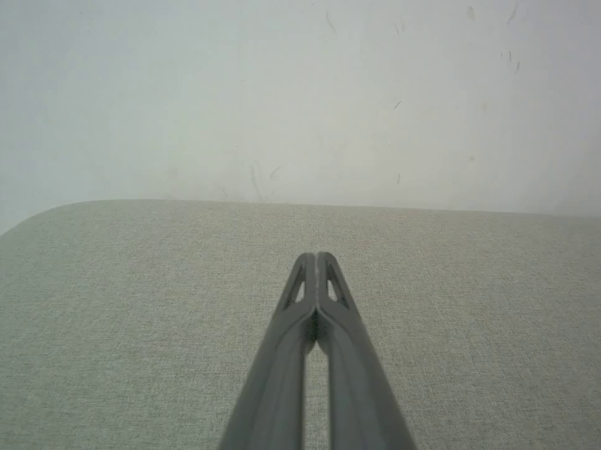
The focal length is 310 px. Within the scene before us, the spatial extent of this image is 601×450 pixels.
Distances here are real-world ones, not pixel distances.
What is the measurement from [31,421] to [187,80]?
44.5cm

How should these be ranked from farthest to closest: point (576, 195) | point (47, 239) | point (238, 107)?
point (576, 195)
point (238, 107)
point (47, 239)

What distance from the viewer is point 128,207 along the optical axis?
0.426 meters

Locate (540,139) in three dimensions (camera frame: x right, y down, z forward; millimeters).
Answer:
(426, -153, 504)

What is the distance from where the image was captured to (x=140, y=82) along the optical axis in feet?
1.576

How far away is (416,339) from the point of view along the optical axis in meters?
0.221

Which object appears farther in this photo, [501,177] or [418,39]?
[501,177]

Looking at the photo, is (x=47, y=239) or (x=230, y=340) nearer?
(x=230, y=340)

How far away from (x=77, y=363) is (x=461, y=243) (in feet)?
1.169

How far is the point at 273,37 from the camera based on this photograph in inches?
17.20

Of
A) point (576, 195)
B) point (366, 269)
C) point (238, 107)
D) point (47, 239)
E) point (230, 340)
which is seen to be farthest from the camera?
point (576, 195)

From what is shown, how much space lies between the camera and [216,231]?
356 mm

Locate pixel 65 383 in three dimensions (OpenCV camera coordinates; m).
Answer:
(-0.150, 0.101, 0.204)

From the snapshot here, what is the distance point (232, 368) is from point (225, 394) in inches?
0.65

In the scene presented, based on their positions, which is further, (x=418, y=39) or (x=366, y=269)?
(x=418, y=39)

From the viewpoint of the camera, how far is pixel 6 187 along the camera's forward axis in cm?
59.2

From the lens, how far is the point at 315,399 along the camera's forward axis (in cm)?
18.7

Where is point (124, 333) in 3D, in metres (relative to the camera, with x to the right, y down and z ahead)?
(-0.128, 0.080, 0.235)

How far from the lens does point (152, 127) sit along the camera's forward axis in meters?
0.521

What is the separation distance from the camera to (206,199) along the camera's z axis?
1.941 feet

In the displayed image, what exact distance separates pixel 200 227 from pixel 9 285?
0.174 m

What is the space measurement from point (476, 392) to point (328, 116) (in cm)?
42.7

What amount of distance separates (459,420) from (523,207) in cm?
55.8
